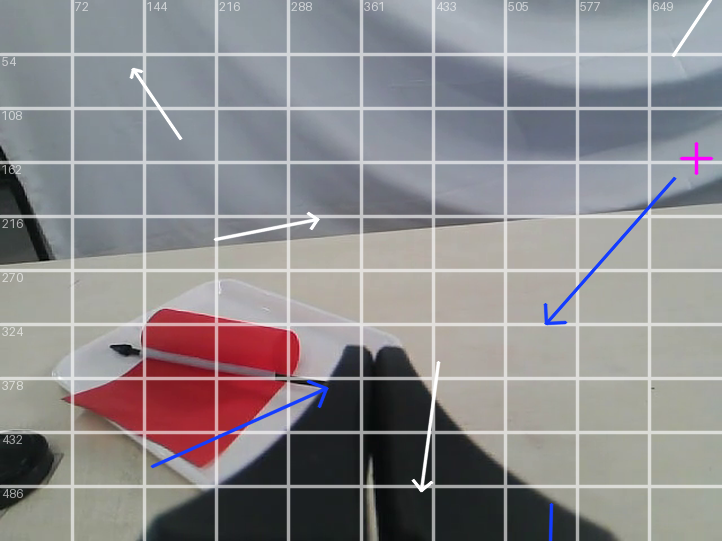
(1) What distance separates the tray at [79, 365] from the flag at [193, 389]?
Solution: ~129 millimeters
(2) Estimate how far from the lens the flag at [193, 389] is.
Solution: I'd say 458 millimeters.
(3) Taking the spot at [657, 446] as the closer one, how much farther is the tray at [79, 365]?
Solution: 142 millimeters farther.
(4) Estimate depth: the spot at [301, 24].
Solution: I'd estimate 1069 millimeters.
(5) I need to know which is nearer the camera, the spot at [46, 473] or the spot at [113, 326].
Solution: It looks like the spot at [46, 473] is nearer.
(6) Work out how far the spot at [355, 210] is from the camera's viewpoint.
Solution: I'd say 1271 millimeters.
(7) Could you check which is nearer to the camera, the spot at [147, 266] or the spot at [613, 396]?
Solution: Closer: the spot at [613, 396]
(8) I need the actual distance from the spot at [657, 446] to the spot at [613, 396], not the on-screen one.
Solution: roughly 52 millimeters
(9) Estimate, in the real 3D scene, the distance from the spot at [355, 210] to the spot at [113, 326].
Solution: My estimate is 756 millimeters.
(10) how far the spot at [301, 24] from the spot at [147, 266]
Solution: About 606 millimeters apart.
